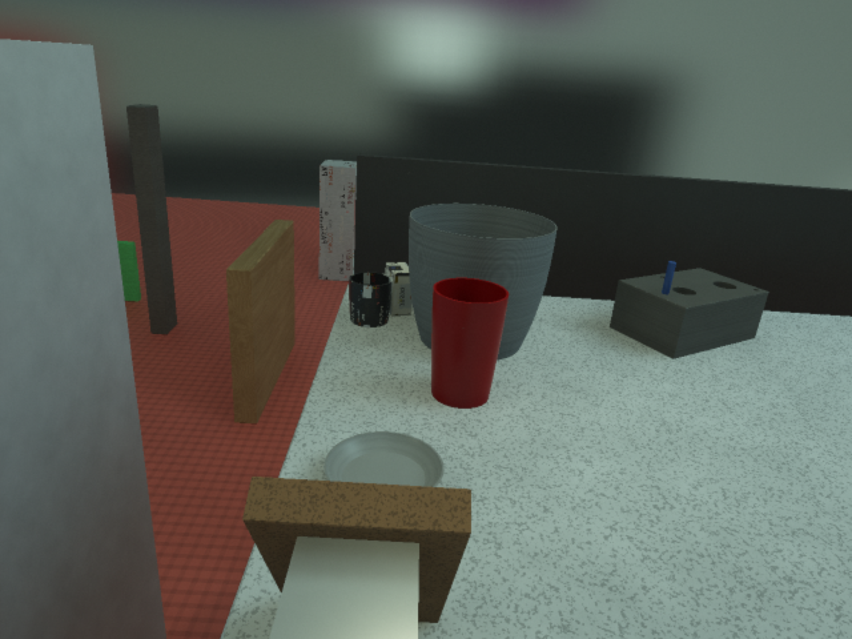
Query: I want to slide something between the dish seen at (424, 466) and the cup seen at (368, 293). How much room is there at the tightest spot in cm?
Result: 26.5
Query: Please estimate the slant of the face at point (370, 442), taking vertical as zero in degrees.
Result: 48
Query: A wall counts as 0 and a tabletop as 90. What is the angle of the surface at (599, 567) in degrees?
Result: 90
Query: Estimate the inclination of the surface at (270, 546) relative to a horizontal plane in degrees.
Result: 59
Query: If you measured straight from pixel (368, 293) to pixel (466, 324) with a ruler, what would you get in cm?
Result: 22.7
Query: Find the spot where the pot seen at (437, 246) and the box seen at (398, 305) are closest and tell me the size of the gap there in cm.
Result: 2.1
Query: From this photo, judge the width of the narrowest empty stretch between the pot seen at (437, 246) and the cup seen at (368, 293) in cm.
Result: 3.0
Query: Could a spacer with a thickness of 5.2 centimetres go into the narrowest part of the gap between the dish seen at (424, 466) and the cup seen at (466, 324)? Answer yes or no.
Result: yes
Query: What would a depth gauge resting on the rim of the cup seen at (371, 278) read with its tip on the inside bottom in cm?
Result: 5.0
